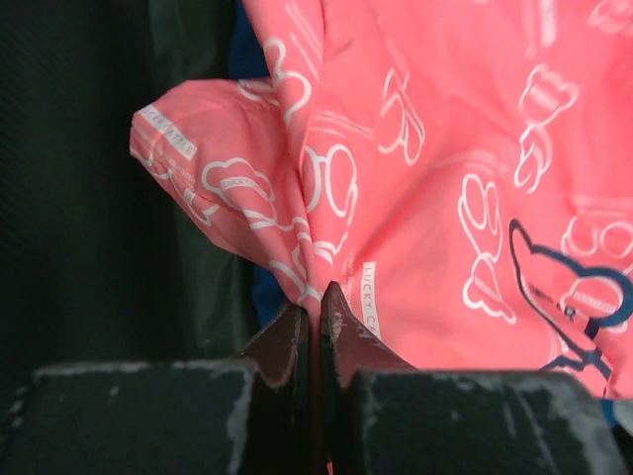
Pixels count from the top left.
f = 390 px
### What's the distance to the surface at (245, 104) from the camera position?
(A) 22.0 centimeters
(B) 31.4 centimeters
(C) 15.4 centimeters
C

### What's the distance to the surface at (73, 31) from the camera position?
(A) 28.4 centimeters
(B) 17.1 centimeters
B

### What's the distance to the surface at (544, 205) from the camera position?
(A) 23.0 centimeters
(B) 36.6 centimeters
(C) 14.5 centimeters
A

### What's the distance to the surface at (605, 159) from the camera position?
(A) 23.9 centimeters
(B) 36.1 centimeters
A

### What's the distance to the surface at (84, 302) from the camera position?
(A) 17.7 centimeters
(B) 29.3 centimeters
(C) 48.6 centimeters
A

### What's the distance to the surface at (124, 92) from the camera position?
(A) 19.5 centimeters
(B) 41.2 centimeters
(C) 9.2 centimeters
A

